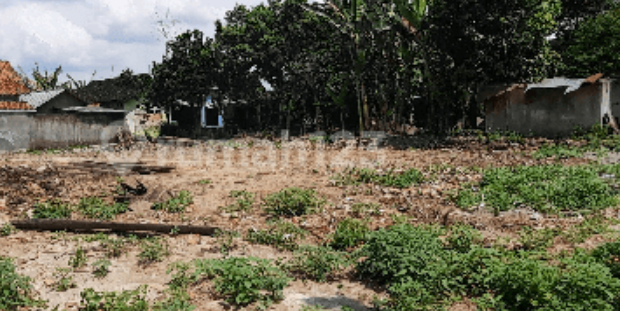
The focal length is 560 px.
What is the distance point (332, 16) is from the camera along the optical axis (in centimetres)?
2461

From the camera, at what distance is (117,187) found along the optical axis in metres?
11.6

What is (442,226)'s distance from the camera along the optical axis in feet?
28.1

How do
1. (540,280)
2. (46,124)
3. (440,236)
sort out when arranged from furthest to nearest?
(46,124), (440,236), (540,280)

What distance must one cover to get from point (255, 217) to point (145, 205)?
2493 millimetres

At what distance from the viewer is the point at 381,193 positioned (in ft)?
36.2

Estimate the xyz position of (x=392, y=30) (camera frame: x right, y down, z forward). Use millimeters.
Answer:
(3008, -4743, 21801)

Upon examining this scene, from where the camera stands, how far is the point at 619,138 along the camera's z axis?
732 inches

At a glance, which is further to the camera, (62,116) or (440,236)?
(62,116)

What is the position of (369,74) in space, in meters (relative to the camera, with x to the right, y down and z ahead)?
(2.41, -3.46, 24.36)

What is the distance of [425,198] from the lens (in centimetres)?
1041

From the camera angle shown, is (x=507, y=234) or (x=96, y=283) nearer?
(x=96, y=283)

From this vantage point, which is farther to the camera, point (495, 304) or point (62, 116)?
point (62, 116)

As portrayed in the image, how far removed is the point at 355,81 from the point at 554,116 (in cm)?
748

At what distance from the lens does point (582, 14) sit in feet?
96.4

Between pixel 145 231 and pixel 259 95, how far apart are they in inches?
791

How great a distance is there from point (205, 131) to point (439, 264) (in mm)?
25386

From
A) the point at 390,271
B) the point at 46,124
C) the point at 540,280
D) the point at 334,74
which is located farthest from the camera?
the point at 334,74

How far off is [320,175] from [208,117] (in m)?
22.8

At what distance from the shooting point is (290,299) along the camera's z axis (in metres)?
5.76

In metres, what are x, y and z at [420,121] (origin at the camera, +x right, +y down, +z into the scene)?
(5.02, -1.61, 27.17)

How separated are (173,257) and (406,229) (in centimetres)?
299

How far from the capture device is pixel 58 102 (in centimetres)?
2479
